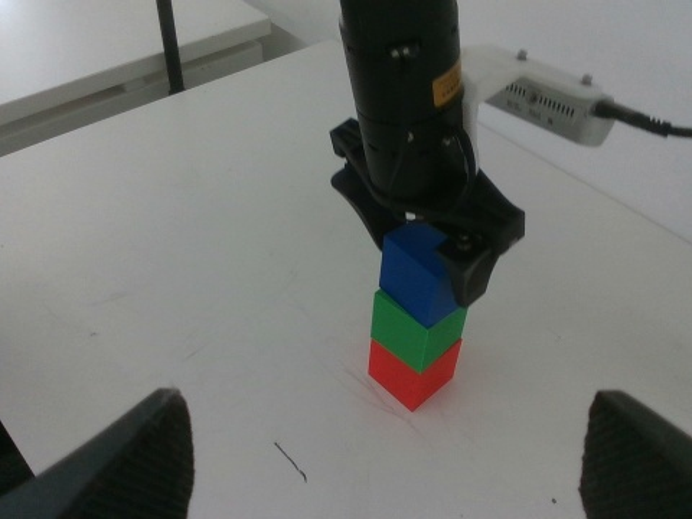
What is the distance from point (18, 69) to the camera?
2.640 feet

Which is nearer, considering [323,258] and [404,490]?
[404,490]

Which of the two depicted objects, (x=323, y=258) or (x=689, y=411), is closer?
(x=689, y=411)

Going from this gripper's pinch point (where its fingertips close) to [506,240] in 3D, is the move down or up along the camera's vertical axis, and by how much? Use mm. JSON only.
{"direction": "up", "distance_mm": 42}

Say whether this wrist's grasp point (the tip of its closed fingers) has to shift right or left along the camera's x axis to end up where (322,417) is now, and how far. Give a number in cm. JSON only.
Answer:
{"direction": "left", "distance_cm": 2.7}

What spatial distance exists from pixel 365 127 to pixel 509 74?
0.273 feet

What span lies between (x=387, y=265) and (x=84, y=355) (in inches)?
10.66

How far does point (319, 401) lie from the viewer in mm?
516

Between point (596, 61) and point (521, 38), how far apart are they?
3.63 inches

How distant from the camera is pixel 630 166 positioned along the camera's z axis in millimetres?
676

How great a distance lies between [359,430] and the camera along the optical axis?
0.500 meters

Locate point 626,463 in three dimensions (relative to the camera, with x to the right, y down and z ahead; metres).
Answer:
(0.044, 0.032, 0.101)

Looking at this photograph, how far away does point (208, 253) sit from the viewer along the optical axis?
623 mm

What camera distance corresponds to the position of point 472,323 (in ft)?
1.909

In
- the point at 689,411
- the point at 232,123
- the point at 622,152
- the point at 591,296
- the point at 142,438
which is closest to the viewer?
the point at 142,438

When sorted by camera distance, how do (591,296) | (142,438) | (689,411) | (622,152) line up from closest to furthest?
(142,438) → (689,411) → (591,296) → (622,152)

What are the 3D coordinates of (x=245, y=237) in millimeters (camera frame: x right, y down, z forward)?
(-98, -22, 641)

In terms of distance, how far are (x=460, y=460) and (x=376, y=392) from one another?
8.3cm

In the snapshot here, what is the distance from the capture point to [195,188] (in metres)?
0.689

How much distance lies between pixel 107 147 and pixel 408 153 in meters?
0.514

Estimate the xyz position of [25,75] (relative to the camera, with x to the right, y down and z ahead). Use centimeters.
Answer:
(-38.6, -22.2, 79.8)

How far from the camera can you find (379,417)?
20.03 inches

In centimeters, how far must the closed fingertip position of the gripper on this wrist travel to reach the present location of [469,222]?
23.7

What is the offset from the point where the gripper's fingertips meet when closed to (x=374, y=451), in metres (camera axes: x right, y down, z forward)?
(0.012, 0.112, 0.369)

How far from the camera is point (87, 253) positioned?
61.6 centimetres

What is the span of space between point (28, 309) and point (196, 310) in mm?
142

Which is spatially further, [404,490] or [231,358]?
[231,358]
